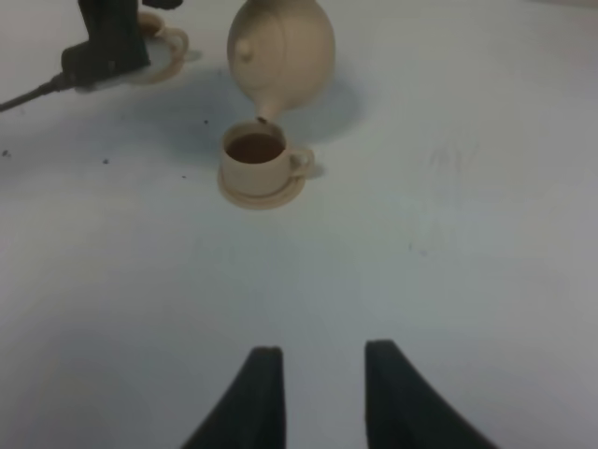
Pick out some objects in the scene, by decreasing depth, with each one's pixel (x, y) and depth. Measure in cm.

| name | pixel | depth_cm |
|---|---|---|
| beige cup | [152, 26] | 57.2 |
| beige saucer | [292, 189] | 46.9 |
| beige cup | [266, 180] | 44.1 |

